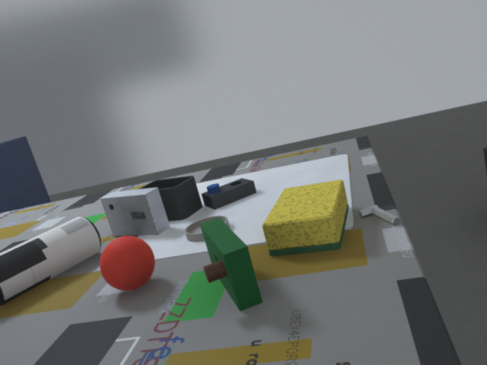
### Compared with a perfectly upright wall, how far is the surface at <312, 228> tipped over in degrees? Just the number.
0

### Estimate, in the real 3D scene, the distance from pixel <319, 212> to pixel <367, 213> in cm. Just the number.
7.7

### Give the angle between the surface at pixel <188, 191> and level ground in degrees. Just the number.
90

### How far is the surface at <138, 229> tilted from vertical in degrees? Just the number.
0

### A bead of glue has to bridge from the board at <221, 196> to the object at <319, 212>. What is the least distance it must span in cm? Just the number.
13.2

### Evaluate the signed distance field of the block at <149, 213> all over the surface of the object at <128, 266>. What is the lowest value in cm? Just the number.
11.6

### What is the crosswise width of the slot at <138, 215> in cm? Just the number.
1.1

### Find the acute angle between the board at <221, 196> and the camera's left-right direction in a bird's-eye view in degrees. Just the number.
28

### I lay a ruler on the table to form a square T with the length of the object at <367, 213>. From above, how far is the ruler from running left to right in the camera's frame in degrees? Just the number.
10

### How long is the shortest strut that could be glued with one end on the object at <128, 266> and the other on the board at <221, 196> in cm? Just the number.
17.8

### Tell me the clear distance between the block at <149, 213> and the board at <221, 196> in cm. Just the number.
6.7

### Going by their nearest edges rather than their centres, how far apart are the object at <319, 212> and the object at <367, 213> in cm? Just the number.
1.2

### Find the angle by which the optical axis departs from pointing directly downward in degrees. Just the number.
76

